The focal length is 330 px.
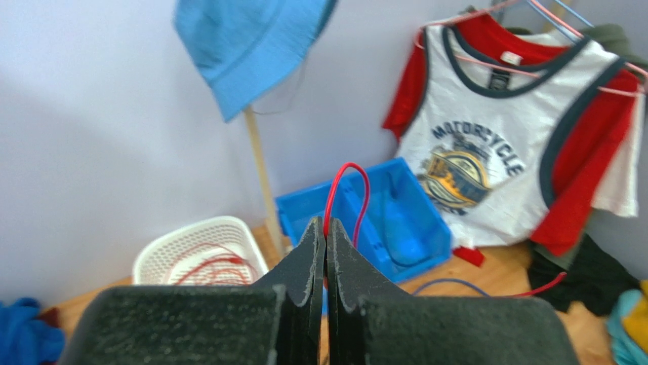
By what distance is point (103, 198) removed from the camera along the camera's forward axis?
0.619 m

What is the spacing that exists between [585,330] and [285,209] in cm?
61.8

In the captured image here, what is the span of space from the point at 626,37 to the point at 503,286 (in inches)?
19.10

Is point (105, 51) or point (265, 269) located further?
point (265, 269)

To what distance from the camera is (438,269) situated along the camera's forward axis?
0.718 meters

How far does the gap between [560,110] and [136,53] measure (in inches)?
27.12

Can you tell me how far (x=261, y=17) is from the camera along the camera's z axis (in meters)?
0.365

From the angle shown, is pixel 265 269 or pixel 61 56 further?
pixel 265 269

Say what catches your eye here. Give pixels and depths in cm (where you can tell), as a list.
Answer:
- smaller white basket (164, 244): 72.2 cm
- thin red cable (333, 190)

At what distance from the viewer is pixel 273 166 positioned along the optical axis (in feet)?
2.472

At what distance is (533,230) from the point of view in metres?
0.639

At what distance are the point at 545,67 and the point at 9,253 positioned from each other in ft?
3.288

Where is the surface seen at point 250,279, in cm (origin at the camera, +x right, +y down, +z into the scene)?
(-17.2, 20.6, 72.1)

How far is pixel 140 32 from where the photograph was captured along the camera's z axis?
0.493 meters

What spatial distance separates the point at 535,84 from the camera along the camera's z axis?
1.818 ft

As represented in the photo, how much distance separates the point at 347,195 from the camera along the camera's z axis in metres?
0.687

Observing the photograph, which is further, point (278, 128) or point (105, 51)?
point (278, 128)

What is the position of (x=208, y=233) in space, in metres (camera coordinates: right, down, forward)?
(-0.280, 0.111, 0.764)
